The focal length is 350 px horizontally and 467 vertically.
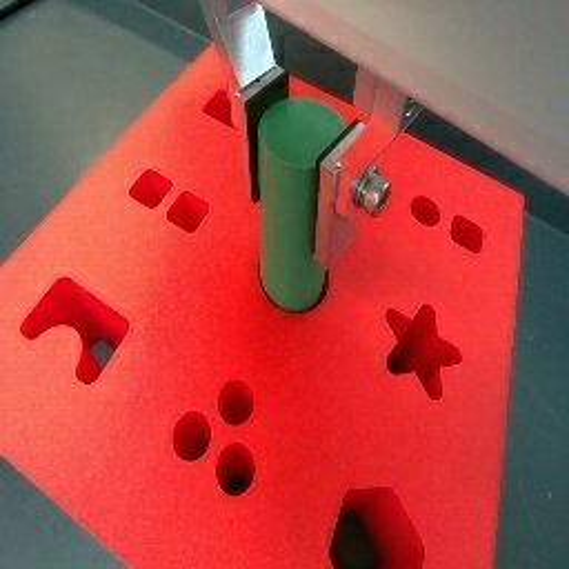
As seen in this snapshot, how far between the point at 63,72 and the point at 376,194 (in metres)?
0.317

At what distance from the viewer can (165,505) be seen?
0.412 ft

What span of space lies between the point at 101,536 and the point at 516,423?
223 mm

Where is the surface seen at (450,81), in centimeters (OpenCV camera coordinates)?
(3.4, -3.0, 6.9)

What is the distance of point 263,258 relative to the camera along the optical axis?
159mm

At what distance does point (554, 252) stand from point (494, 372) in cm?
16.4

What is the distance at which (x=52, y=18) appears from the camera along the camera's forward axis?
33.2 cm

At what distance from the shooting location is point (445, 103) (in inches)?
2.80

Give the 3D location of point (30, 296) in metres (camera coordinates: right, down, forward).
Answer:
(-0.112, 0.004, 0.156)

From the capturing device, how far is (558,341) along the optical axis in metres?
0.234

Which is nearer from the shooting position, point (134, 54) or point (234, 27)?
point (234, 27)

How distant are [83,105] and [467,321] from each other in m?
0.309

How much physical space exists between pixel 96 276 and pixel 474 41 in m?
0.161

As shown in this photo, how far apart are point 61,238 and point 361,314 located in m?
0.150

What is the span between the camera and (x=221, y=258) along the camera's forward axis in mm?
174

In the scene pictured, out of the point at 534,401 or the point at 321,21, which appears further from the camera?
the point at 534,401

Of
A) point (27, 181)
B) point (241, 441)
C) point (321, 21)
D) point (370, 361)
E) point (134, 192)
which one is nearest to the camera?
point (321, 21)

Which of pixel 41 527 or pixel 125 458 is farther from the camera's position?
pixel 41 527

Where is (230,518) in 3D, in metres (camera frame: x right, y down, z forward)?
(-0.018, 0.064, 0.126)

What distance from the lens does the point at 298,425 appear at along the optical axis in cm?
14.3

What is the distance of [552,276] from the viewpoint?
25.8cm

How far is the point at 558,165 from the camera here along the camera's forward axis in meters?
0.064

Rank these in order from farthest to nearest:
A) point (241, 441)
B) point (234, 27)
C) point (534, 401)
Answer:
point (534, 401) > point (241, 441) > point (234, 27)
